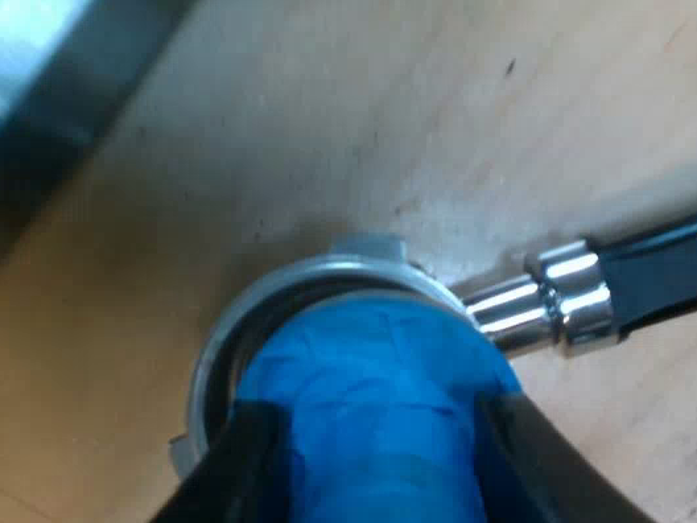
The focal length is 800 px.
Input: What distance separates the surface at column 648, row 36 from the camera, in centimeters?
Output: roughly 19.8 centimeters
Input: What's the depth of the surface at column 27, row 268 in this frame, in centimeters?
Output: roughly 18.5 centimeters
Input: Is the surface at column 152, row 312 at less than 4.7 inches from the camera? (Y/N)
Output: N
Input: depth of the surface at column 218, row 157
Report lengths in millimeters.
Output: roughly 189 millimeters
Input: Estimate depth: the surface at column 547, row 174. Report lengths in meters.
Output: roughly 0.195 meters
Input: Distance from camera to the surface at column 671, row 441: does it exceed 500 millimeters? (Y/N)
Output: N
